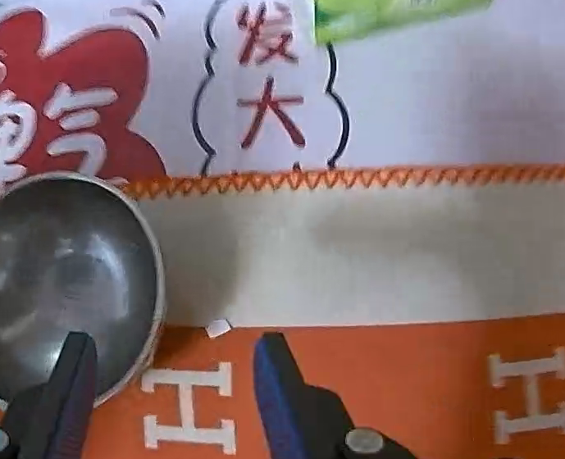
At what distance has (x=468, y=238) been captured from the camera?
248 mm

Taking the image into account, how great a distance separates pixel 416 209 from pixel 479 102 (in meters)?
0.08

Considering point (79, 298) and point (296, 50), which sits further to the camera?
point (296, 50)

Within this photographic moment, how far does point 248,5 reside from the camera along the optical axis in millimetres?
306

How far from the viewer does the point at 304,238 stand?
9.97 inches

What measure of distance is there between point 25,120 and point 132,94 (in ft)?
0.25

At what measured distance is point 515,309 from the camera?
23.5 cm

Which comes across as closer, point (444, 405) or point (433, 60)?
point (444, 405)

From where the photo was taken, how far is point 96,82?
295 mm

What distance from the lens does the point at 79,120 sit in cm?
28.6

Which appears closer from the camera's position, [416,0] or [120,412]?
[120,412]

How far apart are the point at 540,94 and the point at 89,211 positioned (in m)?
0.27

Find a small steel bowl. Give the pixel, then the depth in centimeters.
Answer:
[50,274], 21.8 centimeters

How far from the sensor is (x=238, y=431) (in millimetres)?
225

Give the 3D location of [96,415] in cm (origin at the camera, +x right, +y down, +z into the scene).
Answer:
(-9.1, 9.6, 22.9)

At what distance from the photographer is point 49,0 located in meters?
0.33

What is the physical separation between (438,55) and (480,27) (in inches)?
1.65

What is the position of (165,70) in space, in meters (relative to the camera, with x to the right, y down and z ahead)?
(-0.070, -0.099, 0.293)
